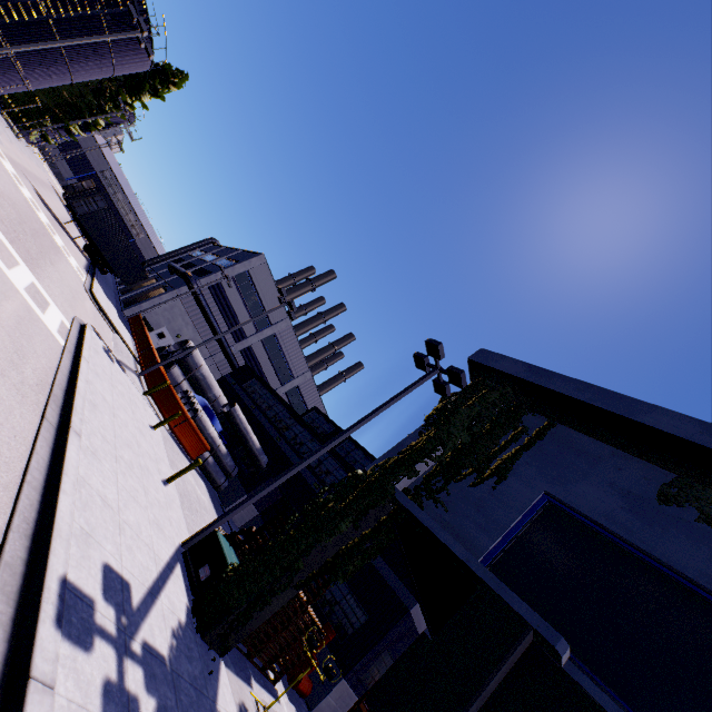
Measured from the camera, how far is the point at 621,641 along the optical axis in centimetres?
603

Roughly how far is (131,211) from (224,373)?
50.6 meters

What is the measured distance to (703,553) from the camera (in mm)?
6645

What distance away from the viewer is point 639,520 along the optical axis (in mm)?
7410

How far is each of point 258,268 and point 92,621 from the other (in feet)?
127

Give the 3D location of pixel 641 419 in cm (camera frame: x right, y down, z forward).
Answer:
(648, 145, 809)

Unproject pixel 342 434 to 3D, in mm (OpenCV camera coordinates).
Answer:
(-451, 2546, 11555)

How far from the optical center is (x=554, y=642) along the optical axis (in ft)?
18.9

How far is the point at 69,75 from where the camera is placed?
27.2 metres

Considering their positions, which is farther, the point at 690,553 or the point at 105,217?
the point at 105,217

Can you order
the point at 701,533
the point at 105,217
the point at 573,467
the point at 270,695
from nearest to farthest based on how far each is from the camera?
the point at 701,533, the point at 573,467, the point at 270,695, the point at 105,217

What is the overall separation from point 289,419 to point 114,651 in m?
24.7

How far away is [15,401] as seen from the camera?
6254mm

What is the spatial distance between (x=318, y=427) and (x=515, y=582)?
2570 centimetres

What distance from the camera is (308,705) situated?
13453mm

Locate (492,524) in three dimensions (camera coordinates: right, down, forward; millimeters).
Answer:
(3113, 3850, 8133)

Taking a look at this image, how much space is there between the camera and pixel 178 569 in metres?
8.30

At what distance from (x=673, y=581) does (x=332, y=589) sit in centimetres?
1428

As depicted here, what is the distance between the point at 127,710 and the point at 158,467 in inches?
349

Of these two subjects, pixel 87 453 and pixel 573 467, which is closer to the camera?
pixel 87 453

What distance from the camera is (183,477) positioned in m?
15.9

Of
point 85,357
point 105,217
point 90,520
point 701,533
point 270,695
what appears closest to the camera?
point 90,520

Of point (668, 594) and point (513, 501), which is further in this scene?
point (513, 501)
